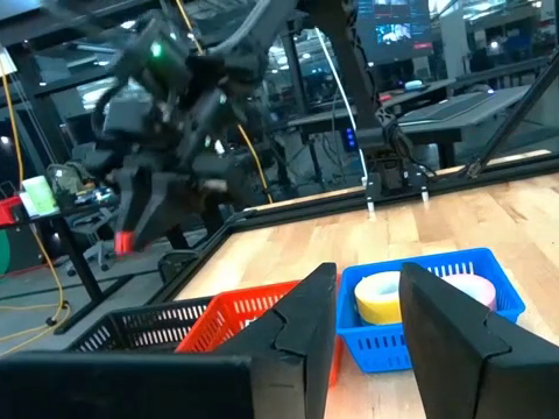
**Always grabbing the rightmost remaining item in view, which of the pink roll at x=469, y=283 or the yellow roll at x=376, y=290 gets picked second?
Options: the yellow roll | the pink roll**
the yellow roll

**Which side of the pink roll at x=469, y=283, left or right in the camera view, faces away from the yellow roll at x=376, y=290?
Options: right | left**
right

